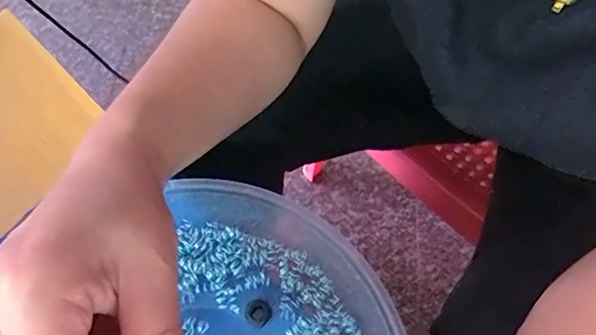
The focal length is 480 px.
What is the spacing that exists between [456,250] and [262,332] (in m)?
0.610

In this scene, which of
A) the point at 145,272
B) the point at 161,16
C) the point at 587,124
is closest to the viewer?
the point at 145,272

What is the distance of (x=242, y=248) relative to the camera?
11.54 inches

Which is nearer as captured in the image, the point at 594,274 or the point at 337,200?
the point at 594,274

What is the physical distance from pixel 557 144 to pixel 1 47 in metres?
0.459

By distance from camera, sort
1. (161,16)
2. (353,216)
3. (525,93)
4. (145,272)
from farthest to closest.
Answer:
(161,16) → (353,216) → (525,93) → (145,272)

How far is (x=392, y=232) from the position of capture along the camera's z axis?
83.2 cm

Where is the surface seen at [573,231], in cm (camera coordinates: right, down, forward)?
(18.2, 4.3, 32.1)

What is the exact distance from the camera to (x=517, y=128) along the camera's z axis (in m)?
0.283

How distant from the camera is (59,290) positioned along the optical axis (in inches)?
5.49

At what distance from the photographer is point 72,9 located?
1195mm

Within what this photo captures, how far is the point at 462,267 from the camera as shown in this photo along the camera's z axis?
79.8 cm

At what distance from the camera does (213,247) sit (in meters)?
0.294

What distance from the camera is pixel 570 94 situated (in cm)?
24.4

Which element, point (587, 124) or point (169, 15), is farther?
point (169, 15)

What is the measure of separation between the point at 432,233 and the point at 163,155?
68.3cm

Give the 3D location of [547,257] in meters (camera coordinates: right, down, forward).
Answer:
(0.168, 0.061, 0.326)

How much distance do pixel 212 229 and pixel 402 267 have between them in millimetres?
559

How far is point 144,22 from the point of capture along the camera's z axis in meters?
1.135

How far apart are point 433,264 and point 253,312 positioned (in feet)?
1.910

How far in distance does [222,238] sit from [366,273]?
0.094 m

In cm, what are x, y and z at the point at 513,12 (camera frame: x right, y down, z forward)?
(11.4, -8.2, 25.7)
